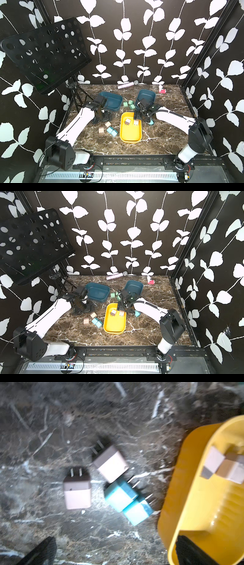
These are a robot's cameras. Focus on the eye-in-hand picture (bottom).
Give me the fingertip distance to the yellow box at pixel (227, 516). (Unit: millimeters) Answer in a sentence.
Answer: It measures 287 mm.
